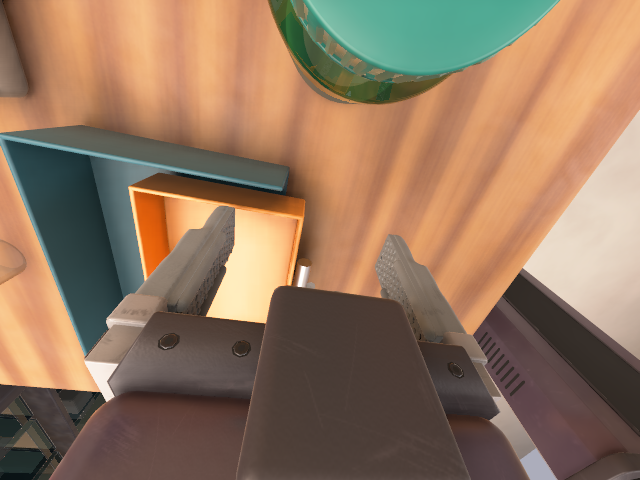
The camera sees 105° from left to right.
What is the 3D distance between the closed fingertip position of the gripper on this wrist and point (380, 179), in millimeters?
85

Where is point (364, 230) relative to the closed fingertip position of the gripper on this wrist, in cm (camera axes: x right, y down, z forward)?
(4.6, -0.8, 6.5)

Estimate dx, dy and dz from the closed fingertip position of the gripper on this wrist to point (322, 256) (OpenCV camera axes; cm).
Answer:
(0.8, 1.6, 7.7)

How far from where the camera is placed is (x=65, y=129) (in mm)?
156

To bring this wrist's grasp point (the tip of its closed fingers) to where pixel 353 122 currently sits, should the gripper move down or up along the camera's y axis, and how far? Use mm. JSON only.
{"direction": "up", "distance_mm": 85}

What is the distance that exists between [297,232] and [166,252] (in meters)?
0.121

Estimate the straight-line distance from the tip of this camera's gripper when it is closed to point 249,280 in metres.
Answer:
0.098

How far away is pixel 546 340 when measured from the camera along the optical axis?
39.4 cm

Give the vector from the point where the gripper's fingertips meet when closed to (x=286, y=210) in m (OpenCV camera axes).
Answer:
(-0.017, -0.020, 0.009)

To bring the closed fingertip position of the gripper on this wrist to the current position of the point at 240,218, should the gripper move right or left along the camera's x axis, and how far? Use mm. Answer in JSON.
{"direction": "left", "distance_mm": 58}

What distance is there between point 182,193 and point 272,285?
0.112 meters

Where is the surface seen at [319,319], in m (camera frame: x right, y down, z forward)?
(0.000, 0.016, 0.049)

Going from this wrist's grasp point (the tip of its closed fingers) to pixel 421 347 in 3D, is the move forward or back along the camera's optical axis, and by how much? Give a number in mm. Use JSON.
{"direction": "back", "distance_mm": 83}

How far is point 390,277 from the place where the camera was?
0.465 ft

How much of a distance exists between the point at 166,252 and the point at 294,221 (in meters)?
0.112

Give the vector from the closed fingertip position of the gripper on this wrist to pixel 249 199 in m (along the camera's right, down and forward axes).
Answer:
(-0.043, -0.028, 0.012)

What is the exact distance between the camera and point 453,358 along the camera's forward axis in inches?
2.93

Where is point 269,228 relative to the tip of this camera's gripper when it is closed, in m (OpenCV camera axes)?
(-0.036, -0.009, 0.043)

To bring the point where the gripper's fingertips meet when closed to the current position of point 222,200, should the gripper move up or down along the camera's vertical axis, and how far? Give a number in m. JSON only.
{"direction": "up", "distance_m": 0.025}

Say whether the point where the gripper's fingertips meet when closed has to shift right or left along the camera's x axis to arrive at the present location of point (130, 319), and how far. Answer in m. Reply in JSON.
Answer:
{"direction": "left", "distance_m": 0.050}
